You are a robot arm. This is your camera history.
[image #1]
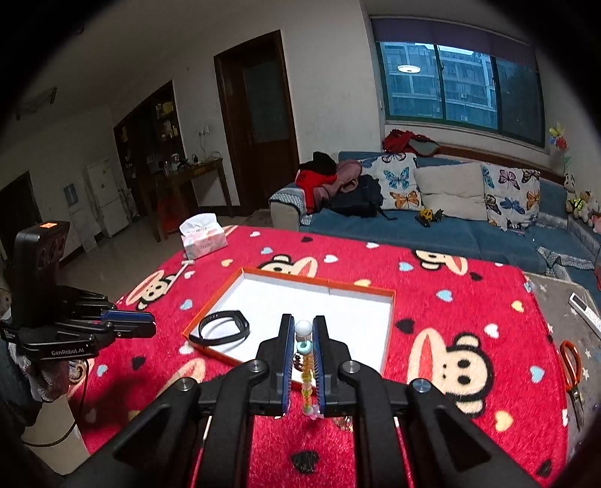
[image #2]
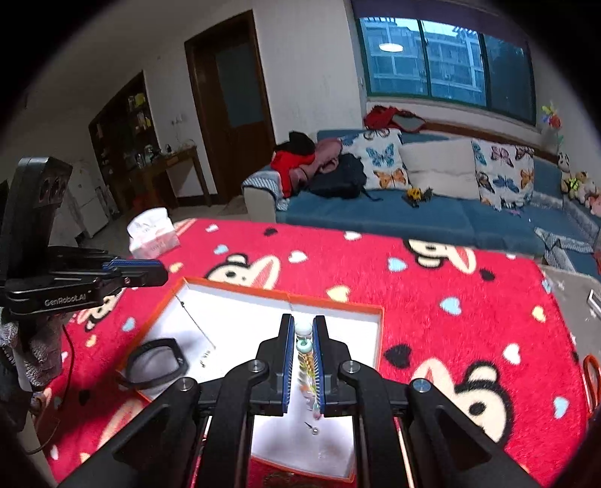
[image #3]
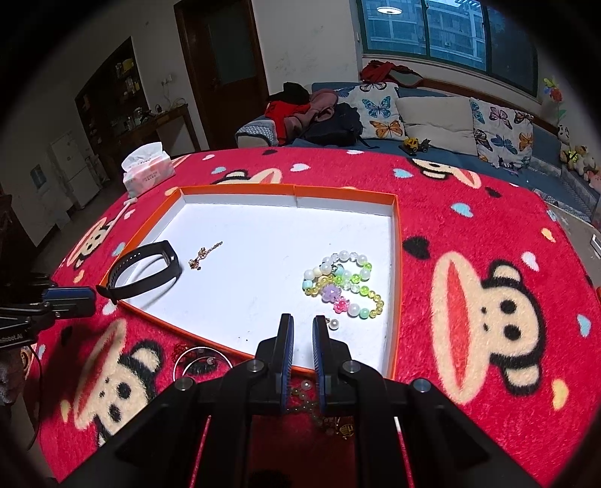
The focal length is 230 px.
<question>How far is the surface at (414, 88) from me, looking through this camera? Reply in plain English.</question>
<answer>Somewhere near 4.1 feet.</answer>
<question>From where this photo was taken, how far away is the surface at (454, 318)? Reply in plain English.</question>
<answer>It's 0.5 feet away.</answer>
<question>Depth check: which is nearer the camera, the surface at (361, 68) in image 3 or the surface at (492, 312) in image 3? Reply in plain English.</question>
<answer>Should be the surface at (492, 312) in image 3.</answer>
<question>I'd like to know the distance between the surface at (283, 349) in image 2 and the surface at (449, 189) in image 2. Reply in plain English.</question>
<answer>They're about 5.4 feet apart.</answer>
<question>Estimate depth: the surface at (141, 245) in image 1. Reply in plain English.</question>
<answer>Roughly 8.7 feet.</answer>
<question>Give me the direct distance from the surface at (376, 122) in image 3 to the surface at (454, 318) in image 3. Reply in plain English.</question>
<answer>It's about 5.0 feet.</answer>
